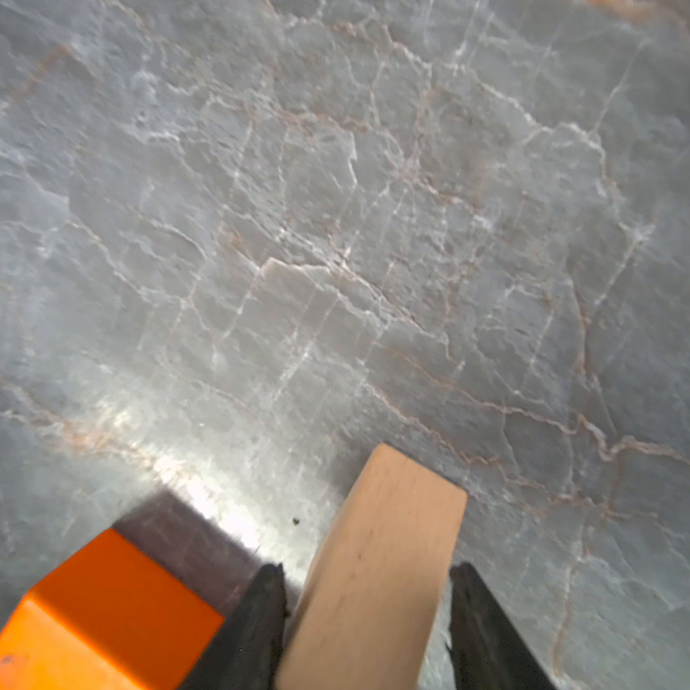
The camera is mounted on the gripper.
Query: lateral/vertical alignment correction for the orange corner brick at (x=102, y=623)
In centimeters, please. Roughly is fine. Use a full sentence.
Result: Aiming the tool tip at the orange corner brick at (x=102, y=623) without moving forward requires 6 cm to the left and 1 cm down.
